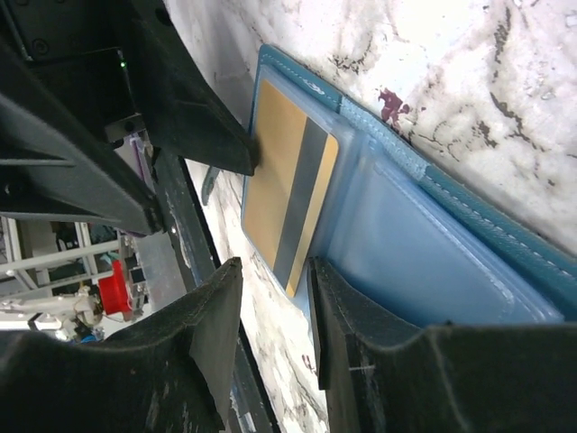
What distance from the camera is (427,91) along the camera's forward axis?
0.309 ft

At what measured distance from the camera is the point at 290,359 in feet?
0.679

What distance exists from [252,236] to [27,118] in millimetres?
106

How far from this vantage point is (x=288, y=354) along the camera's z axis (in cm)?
20.9

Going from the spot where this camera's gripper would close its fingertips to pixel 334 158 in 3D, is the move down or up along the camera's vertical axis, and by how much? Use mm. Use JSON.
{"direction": "up", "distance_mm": 40}

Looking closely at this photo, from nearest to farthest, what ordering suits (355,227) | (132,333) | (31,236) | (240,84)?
(132,333), (355,227), (240,84), (31,236)

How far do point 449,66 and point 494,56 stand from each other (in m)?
0.011

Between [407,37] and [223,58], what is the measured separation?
134 millimetres

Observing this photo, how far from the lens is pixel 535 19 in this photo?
0.230ft

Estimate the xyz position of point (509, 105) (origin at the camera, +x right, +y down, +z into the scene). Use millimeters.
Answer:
(48, -25, 78)

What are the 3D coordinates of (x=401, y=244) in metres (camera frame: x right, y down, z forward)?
(0.034, 0.008, 0.107)

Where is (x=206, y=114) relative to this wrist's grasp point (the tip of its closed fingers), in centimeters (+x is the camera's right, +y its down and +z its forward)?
(-3.2, -6.6, 0.8)

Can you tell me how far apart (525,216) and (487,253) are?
1.2 cm

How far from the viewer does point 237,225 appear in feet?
0.777

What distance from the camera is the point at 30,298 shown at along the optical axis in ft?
6.764

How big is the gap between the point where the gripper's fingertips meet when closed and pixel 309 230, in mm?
22

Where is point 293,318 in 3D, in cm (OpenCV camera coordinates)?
(0.1, 5.5, 19.3)

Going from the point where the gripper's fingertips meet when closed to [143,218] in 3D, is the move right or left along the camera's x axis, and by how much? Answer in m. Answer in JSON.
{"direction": "left", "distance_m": 0.043}

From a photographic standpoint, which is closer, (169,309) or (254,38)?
(169,309)

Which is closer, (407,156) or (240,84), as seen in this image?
(407,156)

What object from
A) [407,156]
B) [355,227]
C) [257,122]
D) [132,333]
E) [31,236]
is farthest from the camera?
[31,236]

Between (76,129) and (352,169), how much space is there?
9.3cm

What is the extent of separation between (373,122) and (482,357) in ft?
0.294

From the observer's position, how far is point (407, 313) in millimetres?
111

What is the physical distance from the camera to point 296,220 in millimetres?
147

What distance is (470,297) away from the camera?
0.090 meters

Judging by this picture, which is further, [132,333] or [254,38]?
[254,38]
